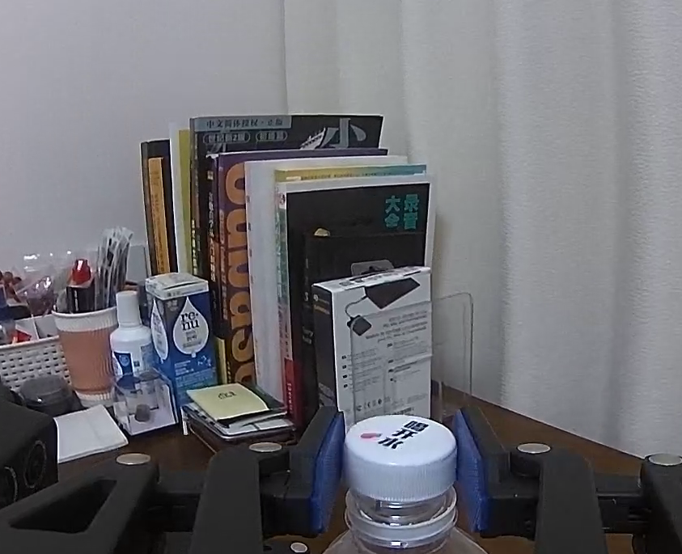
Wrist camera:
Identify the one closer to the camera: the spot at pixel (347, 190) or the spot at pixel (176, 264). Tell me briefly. The spot at pixel (347, 190) is closer to the camera.
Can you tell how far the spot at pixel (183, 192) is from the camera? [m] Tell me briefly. Looks like 0.572 metres.
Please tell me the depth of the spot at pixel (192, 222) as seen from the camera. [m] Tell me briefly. Around 0.566 metres.
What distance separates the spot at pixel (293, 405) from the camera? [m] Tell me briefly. Roughly 0.533 metres.
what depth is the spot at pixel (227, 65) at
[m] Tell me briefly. The camera is 0.792 metres from the spot at pixel (227, 65).
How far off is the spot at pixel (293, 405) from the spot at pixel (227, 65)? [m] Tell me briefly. ~0.494 metres
